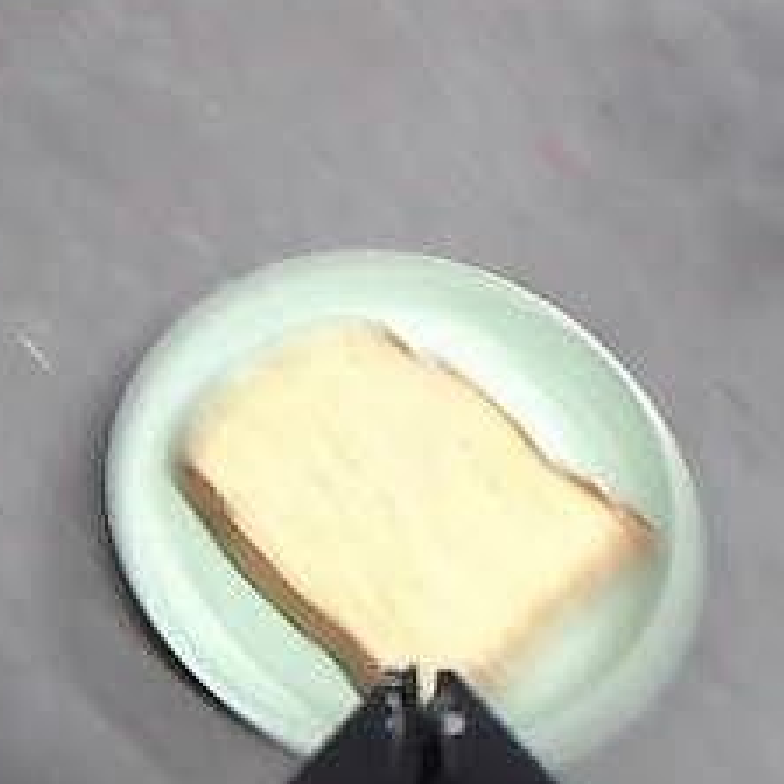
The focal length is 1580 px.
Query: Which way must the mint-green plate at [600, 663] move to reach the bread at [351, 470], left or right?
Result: left
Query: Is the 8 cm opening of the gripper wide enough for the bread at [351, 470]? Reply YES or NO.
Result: NO
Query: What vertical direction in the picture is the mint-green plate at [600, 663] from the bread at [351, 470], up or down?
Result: down
